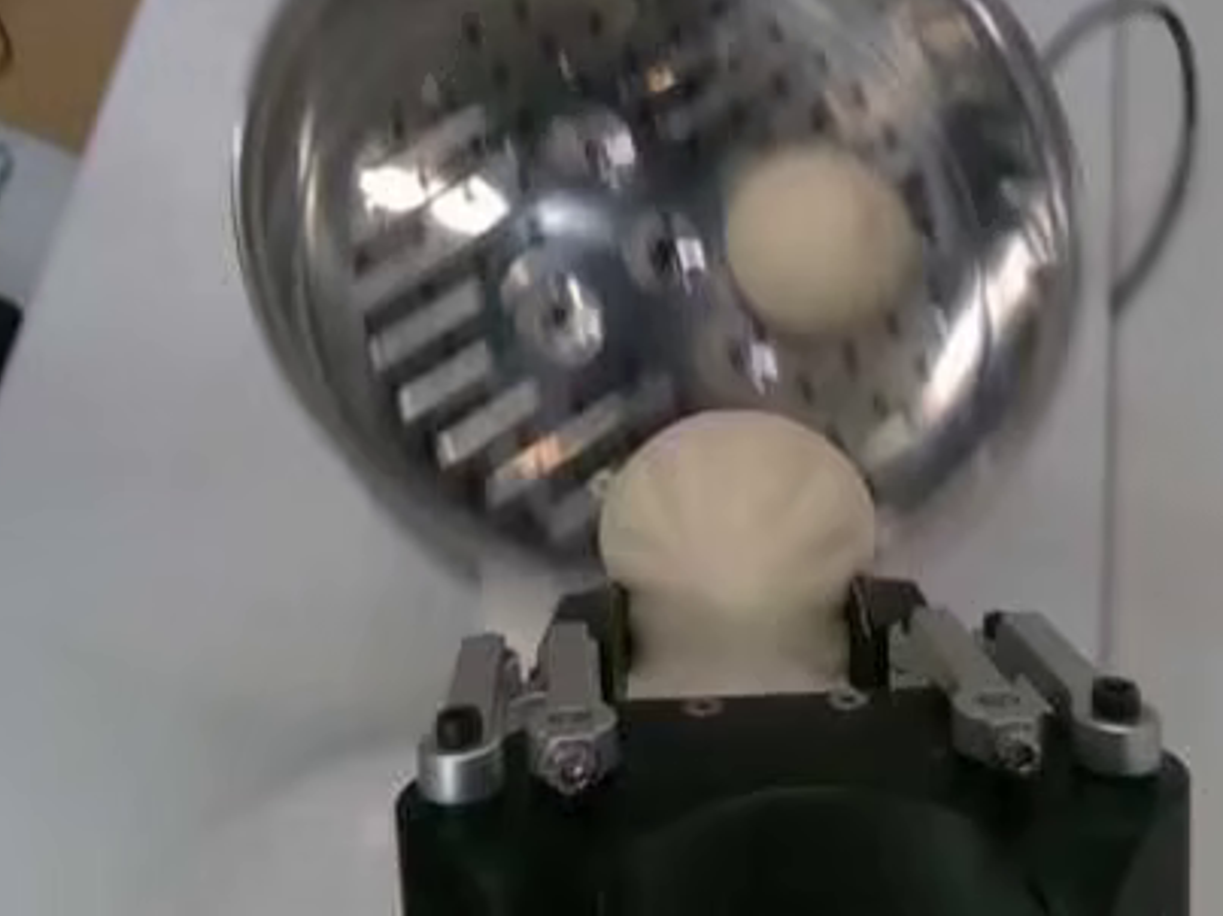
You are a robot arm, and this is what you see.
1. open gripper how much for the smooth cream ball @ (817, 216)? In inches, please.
Around 2.8 inches
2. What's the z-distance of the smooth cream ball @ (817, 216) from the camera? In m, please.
Around 0.374 meters
